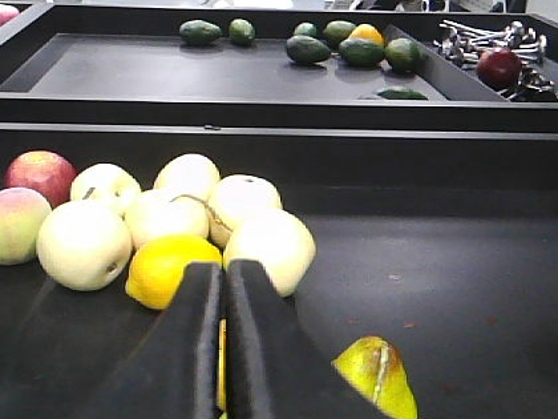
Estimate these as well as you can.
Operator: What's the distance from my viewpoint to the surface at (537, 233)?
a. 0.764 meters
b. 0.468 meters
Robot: a
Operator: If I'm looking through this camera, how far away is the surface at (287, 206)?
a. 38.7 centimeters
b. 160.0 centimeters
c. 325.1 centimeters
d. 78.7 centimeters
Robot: d
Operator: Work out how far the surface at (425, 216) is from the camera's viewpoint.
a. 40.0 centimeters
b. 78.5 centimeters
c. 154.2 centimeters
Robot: b
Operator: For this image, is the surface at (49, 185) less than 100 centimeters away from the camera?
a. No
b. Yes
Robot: b
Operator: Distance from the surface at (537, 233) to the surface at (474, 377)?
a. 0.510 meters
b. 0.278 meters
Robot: b
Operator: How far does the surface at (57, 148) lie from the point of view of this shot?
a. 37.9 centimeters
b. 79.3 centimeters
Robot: b
